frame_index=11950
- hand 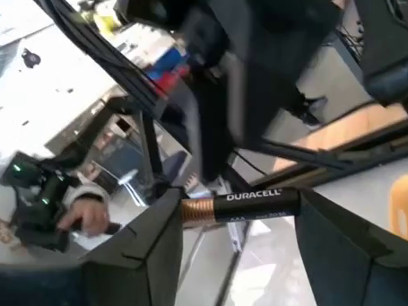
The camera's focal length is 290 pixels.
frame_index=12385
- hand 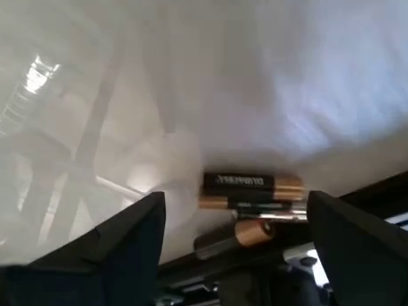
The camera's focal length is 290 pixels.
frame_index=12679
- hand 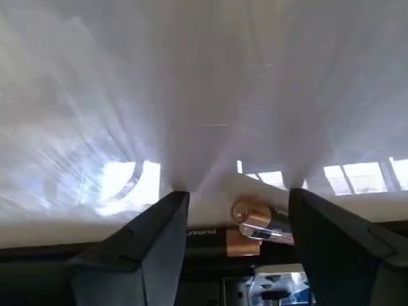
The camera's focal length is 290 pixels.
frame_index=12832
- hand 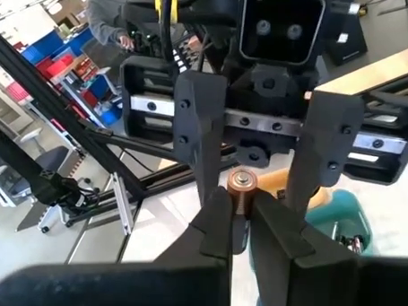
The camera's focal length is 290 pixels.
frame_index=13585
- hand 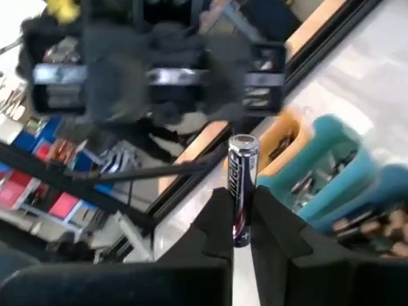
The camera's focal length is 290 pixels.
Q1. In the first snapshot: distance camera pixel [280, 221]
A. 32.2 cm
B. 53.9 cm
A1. B

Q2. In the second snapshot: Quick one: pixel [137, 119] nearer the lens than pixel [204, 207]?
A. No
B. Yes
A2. B

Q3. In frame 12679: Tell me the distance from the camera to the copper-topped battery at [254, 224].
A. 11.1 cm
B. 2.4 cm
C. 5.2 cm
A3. A

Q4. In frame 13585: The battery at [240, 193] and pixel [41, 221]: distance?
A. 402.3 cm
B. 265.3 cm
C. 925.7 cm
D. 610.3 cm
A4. A

